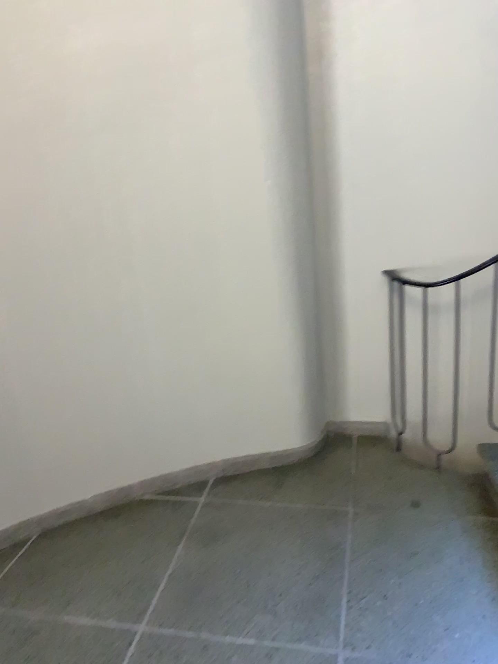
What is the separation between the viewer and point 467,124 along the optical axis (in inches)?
97.1

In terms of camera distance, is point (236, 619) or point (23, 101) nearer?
point (236, 619)

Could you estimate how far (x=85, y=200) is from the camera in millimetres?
2240

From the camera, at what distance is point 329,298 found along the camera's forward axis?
2846 millimetres

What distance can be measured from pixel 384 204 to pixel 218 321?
0.97m

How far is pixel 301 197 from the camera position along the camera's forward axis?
253 cm

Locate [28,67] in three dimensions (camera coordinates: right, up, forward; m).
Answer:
(-0.81, 0.95, 2.05)

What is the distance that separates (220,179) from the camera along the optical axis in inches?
93.2

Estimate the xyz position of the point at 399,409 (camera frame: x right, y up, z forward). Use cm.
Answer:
(81, -45, 294)

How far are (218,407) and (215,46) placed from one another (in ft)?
5.20

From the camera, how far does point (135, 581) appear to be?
211cm

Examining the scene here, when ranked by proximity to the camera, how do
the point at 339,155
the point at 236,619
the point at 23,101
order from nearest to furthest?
1. the point at 236,619
2. the point at 23,101
3. the point at 339,155

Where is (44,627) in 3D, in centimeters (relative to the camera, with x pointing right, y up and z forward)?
(-71, -106, 193)

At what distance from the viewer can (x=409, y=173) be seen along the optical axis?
101 inches

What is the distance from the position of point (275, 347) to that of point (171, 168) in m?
0.94

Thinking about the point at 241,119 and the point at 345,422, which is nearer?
the point at 241,119

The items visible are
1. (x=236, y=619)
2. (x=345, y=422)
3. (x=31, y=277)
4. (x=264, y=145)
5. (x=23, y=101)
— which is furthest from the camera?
(x=345, y=422)

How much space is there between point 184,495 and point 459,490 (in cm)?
127

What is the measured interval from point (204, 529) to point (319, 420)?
3.08ft

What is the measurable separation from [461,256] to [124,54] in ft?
5.75

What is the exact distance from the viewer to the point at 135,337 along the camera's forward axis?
2467 millimetres

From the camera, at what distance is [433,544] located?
2158 mm

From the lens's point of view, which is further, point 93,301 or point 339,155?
point 339,155
